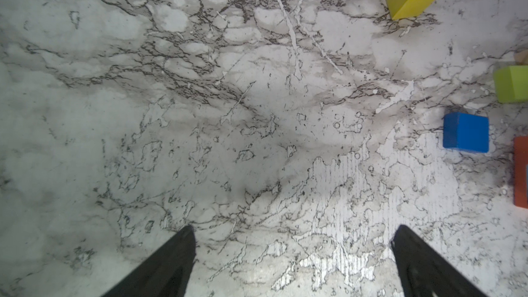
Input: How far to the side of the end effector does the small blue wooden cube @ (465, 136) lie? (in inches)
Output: About 5.9 inches right, I think.
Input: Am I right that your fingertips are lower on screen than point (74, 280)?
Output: No.
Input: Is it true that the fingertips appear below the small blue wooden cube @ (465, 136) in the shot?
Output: Yes.
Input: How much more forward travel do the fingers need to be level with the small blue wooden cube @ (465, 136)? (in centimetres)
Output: Approx. 8.8 centimetres.
